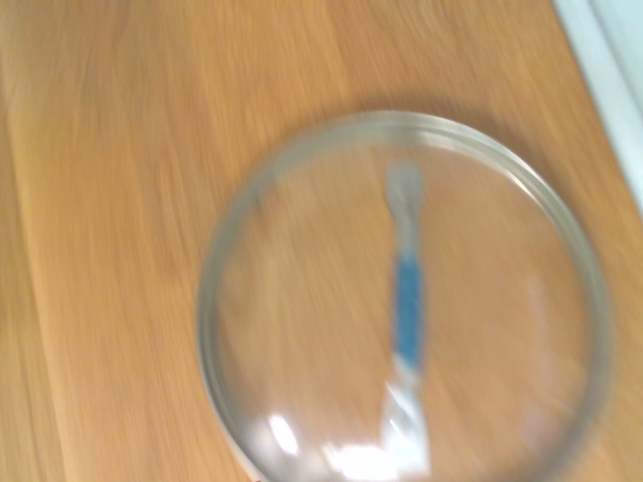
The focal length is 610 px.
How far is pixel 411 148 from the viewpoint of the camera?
0.27 meters

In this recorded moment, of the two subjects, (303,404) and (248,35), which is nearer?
(303,404)

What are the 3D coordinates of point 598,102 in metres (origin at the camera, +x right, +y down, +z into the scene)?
(0.123, -0.059, 0.274)

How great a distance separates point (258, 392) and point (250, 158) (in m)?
0.10

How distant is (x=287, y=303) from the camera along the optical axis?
258mm

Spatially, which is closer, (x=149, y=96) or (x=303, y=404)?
(x=303, y=404)

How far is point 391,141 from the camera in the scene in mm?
270

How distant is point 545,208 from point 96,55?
0.21 m

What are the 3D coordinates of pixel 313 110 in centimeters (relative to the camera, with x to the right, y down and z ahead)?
(-0.4, -5.7, 27.7)

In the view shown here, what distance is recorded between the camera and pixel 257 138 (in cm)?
27.5

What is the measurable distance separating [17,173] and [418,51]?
0.19m

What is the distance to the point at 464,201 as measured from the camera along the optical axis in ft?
0.86

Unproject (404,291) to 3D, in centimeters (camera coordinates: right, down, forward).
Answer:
(3.4, 2.4, 25.7)

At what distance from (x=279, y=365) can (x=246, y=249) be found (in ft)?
0.17

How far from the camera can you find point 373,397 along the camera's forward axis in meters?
0.25

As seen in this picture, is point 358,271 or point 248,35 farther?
point 248,35

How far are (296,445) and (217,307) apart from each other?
2.56 inches

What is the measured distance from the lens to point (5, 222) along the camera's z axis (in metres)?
0.27

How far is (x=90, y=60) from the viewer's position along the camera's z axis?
28.6 centimetres

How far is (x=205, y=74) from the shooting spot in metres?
0.28

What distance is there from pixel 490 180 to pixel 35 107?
0.682ft
